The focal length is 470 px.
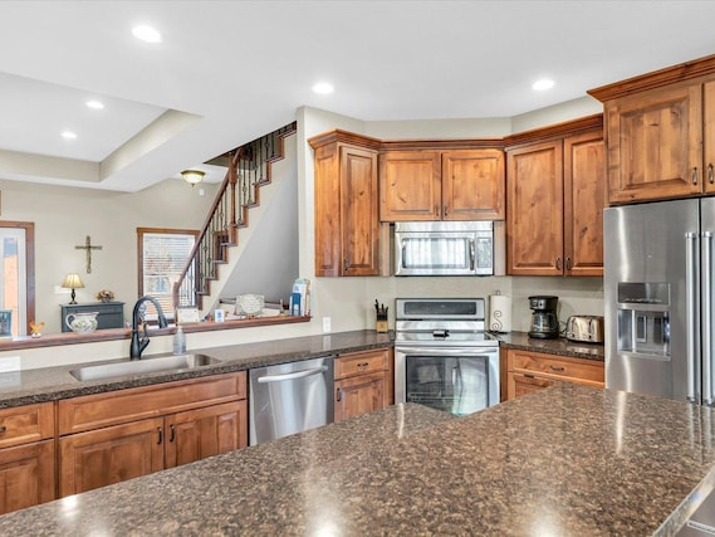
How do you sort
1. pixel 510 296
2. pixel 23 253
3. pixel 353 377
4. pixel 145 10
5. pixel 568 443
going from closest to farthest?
pixel 568 443, pixel 145 10, pixel 353 377, pixel 510 296, pixel 23 253

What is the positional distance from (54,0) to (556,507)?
2806 millimetres

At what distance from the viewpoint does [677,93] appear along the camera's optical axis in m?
2.43

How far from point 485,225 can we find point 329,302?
53.7 inches

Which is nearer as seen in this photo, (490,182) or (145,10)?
(145,10)

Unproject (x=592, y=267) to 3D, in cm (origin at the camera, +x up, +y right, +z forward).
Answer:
(1, 158, 310)

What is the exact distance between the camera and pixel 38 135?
509 centimetres

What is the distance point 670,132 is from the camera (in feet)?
8.08

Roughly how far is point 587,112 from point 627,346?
5.71 feet

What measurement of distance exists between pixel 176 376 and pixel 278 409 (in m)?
0.64

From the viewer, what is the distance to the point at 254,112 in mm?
3738

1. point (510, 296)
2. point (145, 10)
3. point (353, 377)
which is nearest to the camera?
point (145, 10)

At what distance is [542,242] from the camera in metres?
3.37

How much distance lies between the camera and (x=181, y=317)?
3225 millimetres

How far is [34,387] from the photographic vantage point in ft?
6.99

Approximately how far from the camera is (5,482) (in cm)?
199

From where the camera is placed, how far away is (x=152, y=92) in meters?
3.35

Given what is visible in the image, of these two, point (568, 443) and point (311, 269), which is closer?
point (568, 443)

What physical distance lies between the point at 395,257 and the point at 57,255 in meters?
5.60

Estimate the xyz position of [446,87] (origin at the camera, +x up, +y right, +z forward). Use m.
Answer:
(1.24, 0.61, 3.19)

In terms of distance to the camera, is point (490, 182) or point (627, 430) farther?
point (490, 182)

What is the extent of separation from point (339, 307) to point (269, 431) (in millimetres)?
1271

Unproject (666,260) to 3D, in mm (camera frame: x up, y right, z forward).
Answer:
(40, 1625, 2407)
